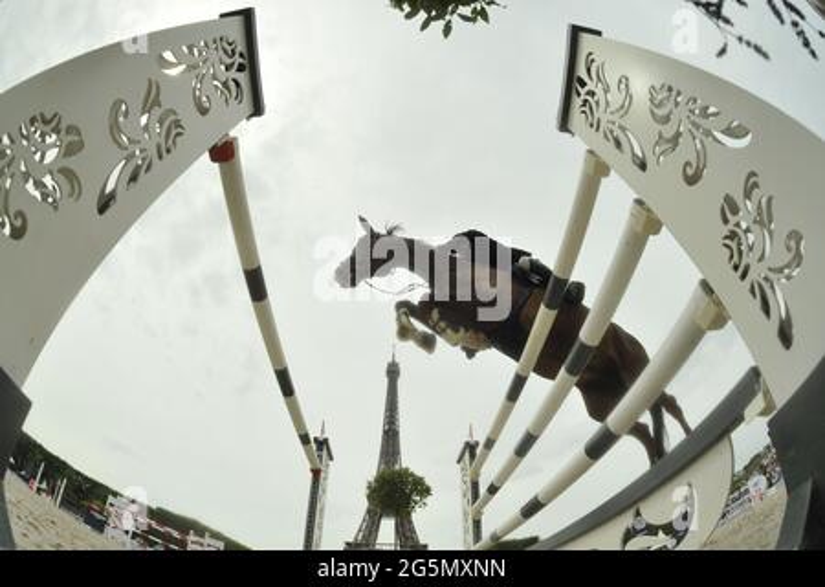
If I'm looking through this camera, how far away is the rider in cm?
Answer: 489 centimeters
